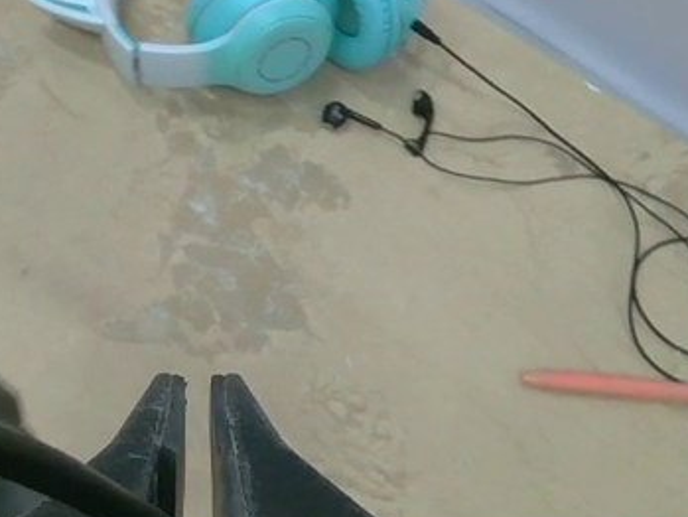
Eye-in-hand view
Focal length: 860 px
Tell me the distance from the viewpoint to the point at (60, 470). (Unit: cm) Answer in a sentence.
In camera coordinates, the point at (60, 470) has a depth of 8.2cm.
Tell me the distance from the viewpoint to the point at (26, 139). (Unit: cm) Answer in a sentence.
In camera coordinates, the point at (26, 139) has a depth of 48.4cm.
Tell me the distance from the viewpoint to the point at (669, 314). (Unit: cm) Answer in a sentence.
In camera coordinates, the point at (669, 314) has a depth of 56.2cm.
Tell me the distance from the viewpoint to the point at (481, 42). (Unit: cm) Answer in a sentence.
In camera coordinates, the point at (481, 42) has a depth of 60.9cm.
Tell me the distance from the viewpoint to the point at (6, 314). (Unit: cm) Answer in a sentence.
In camera coordinates, the point at (6, 314) has a depth of 44.1cm.
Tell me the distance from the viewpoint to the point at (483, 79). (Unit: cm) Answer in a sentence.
In camera coordinates, the point at (483, 79) has a depth of 59.3cm.
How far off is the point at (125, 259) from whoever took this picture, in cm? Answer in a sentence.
The scene depth at the point at (125, 259) is 47.3cm.
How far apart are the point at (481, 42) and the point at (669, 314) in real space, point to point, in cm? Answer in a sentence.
distance from the point at (481, 42) to the point at (669, 314) is roughly 21.5cm
